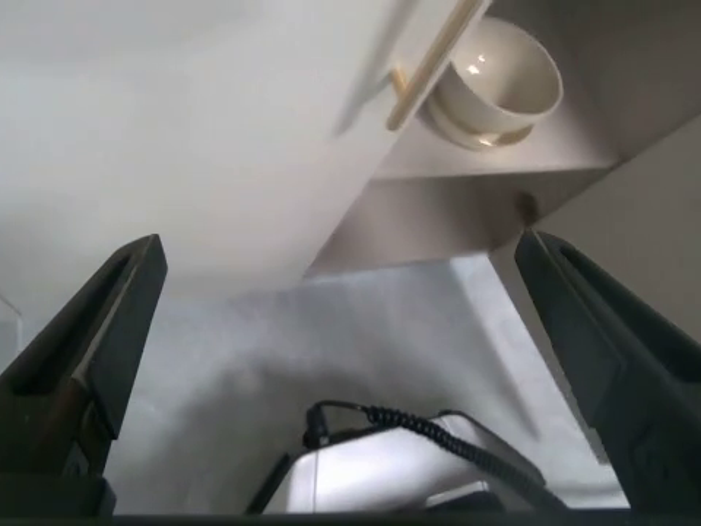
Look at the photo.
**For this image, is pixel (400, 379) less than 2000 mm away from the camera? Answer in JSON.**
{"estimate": true}

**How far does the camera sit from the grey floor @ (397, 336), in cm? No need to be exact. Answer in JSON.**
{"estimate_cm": 91}

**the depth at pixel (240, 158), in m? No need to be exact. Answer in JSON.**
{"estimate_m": 0.38}

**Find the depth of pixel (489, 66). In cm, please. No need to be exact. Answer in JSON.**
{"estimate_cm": 62}

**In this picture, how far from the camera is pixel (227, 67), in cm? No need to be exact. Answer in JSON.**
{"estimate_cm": 28}

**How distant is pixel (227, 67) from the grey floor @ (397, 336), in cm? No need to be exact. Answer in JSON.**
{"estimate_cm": 70}

